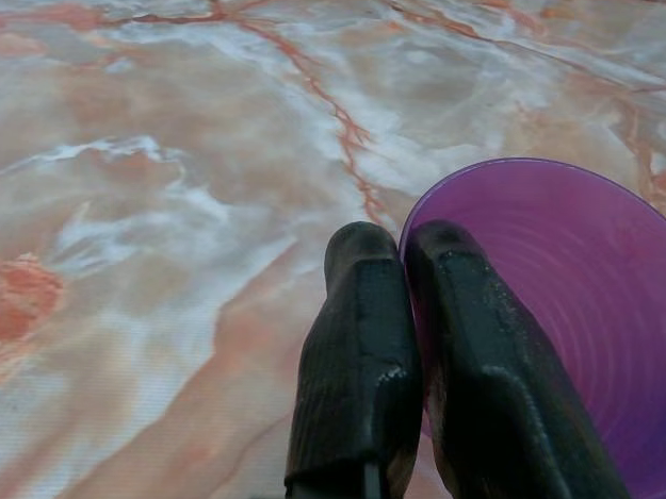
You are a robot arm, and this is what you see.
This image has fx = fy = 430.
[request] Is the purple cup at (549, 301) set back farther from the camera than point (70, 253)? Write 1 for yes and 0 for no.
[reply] 0
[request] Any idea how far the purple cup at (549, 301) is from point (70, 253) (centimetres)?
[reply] 20
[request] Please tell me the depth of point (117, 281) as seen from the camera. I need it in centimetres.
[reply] 19
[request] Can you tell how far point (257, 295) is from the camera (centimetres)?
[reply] 19
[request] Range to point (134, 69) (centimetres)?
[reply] 30
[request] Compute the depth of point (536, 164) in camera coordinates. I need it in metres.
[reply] 0.11
